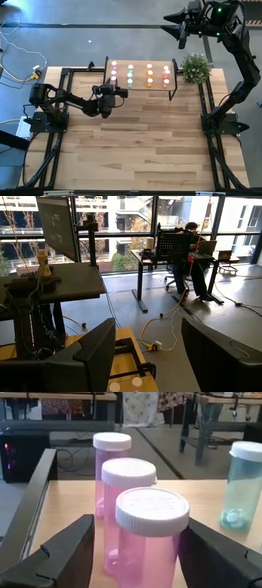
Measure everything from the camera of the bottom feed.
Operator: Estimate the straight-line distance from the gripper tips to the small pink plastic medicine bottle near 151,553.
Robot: The distance from the fingertips to the small pink plastic medicine bottle near 151,553 is 23 mm.
